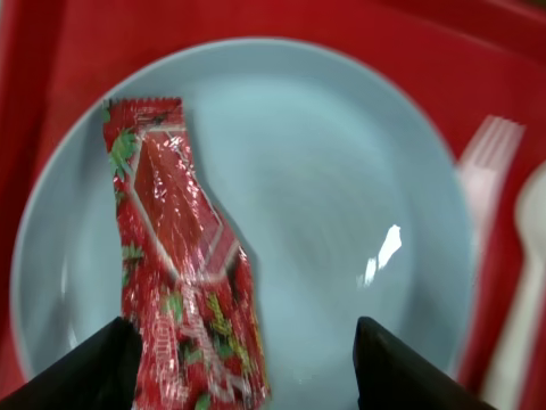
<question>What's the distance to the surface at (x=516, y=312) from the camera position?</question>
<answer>About 19.8 cm.</answer>
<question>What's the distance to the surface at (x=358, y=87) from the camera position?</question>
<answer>About 16.1 cm.</answer>
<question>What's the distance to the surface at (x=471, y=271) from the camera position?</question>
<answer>About 17.3 cm.</answer>
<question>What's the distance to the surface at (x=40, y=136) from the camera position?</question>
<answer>About 13.2 cm.</answer>
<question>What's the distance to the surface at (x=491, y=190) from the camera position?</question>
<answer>About 19.7 cm.</answer>
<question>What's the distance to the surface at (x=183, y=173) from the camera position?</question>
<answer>About 13.5 cm.</answer>
